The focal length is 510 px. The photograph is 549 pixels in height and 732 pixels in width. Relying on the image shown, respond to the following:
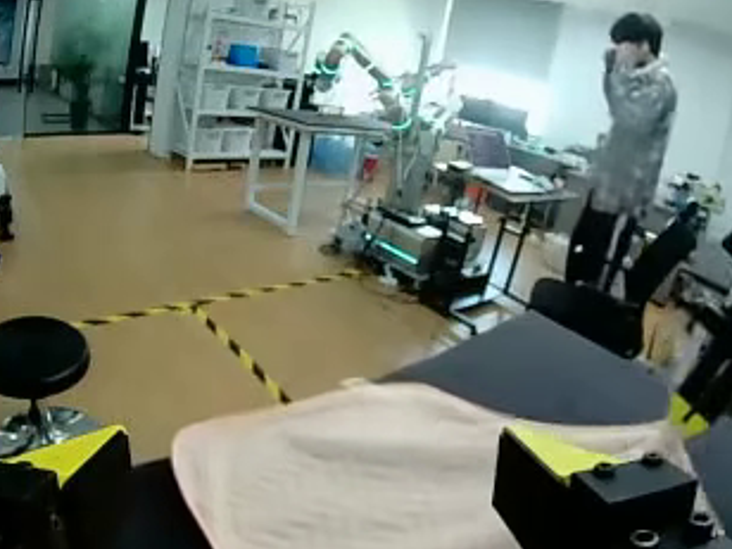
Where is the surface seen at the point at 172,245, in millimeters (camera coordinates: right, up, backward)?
(-1092, 156, -2699)

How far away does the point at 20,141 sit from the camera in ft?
13.459

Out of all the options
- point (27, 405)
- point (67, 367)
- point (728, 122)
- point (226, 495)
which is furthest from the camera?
point (728, 122)

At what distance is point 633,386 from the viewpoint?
72.3 cm

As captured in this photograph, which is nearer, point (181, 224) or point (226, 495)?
point (226, 495)

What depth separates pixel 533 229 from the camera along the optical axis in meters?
4.408

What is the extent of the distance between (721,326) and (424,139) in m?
2.811

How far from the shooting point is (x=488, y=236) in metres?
3.674

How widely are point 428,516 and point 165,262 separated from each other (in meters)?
2.373

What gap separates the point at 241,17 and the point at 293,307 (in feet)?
9.794

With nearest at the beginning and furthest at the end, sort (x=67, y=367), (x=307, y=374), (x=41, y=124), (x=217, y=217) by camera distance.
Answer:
(x=67, y=367) < (x=307, y=374) < (x=217, y=217) < (x=41, y=124)

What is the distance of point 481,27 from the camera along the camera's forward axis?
211.34 inches

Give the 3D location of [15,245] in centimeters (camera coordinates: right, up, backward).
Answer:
(-188.5, 13.4, -224.4)

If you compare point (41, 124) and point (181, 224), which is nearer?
point (181, 224)

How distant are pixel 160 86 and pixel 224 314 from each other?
3079 mm

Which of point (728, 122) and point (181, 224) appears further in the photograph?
point (728, 122)

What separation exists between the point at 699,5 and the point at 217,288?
423.6 centimetres

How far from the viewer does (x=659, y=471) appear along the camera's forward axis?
0.072 meters

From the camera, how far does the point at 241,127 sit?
4480mm

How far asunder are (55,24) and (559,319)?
510.2cm

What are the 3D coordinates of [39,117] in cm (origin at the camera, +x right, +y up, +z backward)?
(-333.1, 160.1, -419.8)

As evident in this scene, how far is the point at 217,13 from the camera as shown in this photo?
3780 millimetres

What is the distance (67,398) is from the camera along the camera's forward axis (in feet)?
4.686
